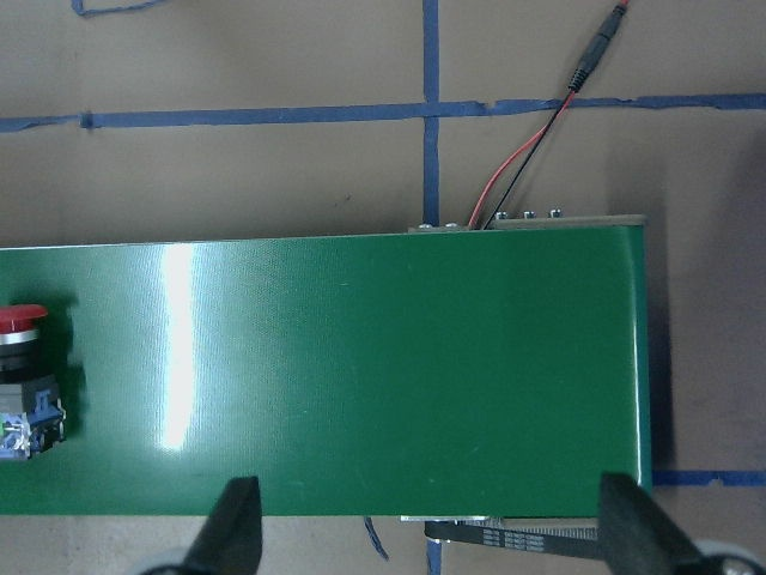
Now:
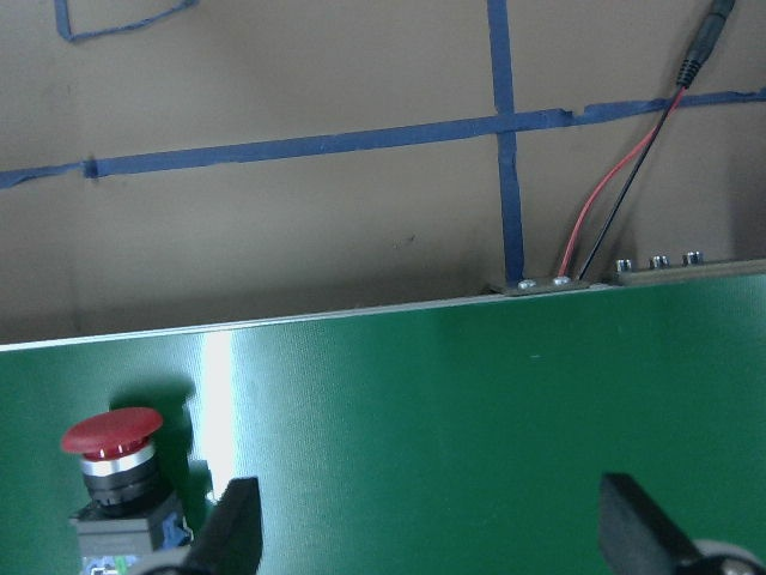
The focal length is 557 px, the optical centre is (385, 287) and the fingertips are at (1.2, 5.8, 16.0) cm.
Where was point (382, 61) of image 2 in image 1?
[335, 52]
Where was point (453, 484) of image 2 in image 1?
[349, 386]
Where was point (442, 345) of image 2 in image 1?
[348, 268]
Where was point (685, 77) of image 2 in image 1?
[574, 82]
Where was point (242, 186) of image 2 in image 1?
[212, 144]
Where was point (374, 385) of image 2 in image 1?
[289, 298]
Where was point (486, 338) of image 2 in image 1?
[385, 264]
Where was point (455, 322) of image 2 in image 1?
[359, 250]
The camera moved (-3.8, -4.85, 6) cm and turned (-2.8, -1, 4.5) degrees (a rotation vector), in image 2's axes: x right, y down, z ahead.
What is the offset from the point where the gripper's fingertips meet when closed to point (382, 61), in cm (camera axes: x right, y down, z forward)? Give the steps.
Same point in image 1: (335, 52)
Lens distortion: small
With the camera's turn undone = (335, 52) rotated by (2.8, 1, -4.5) degrees = (324, 24)
Disparity in x = 324 - 382 = -58 px
Pixels from centre = 324 - 385 = -61 px
Depth = (focal length * move right - pixels from centre * move ahead) / disparity = (557 * (-3.8) - (-61) * 6) / (-58) = (-2116.6 - (-366)) / (-58) = -1750.6 / (-58) = 30.2 cm
Right of the camera = (x - centre x) * depth / focal length = (382 - 385) * 30.2 / 557 = -0.2 cm
Down from the camera = (y - centre y) * depth / focal length = (61 - 287) * 30.2 / 557 = -12.3 cm
From the fingertips = (right, down, depth) - fingertips = (-0.2, -12.3, 30.2) - (1.2, 5.8, 16.0) = (-1.4, -18.1, 14.2) cm
Between the fingers? no
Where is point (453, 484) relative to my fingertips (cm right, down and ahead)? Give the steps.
Same point in image 1: (349, 386)
Lens distortion: small
With the camera's turn undone = (349, 386) rotated by (2.8, 1, -4.5) degrees = (366, 360)
Disparity in y = 360 - 484 = -124 px
Pixels from centre = 360 - 287 = 73 px
Depth = (focal length * move down - pixels from centre * move ahead) / disparity = (557 * (-4.85) - 73 * 6) / (-124) = (-2701.45 - 438) / (-124) = -3139.45 / (-124) = 25.3 cm
Right of the camera = (x - centre x) * depth / focal length = (453 - 385) * 25.3 / 557 = 3.1 cm
Down from the camera = (y - centre y) * depth / focal length = (484 - 287) * 25.3 / 557 = 8.9 cm
From the fingertips = (right, down, depth) - fingertips = (3.1, 8.9, 25.3) - (1.2, 5.8, 16.0) = (1.9, 3.1, 9.3) cm
Between the fingers? no
